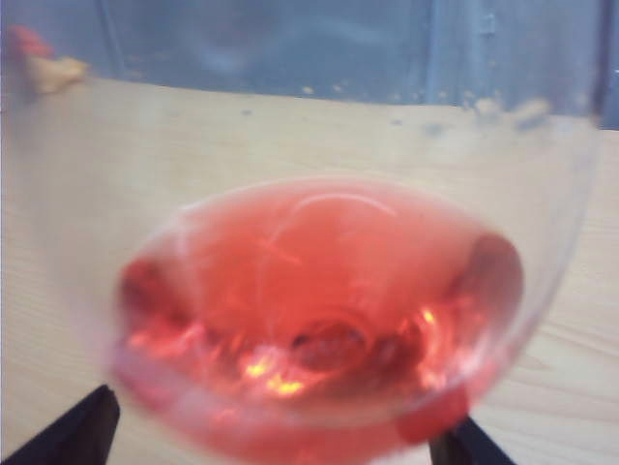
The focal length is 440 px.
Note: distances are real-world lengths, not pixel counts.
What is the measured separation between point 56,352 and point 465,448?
9.17 inches

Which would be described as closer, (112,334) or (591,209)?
(112,334)

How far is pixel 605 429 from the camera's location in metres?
0.184

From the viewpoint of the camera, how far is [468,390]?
20.6cm

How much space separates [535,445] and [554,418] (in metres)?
0.018

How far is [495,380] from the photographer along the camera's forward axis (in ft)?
0.688

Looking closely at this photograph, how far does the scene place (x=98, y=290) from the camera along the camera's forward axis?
28.7cm

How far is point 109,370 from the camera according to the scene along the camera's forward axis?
229mm

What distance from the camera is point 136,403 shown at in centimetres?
21.1

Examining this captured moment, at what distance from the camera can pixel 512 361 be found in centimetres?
21.9

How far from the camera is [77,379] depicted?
0.738 feet

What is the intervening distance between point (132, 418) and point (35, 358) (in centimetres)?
7.8

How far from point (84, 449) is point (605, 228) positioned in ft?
1.126

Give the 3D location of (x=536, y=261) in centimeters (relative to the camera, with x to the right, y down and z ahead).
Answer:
(14.2, 1.9, 28.4)

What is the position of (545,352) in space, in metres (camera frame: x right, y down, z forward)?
(0.116, 0.061, 0.222)

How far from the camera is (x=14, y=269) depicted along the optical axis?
0.314 metres

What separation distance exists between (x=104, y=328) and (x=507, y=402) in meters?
0.217

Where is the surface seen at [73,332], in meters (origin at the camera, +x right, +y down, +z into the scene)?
(-0.139, 0.058, 0.254)

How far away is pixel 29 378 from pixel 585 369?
278 millimetres
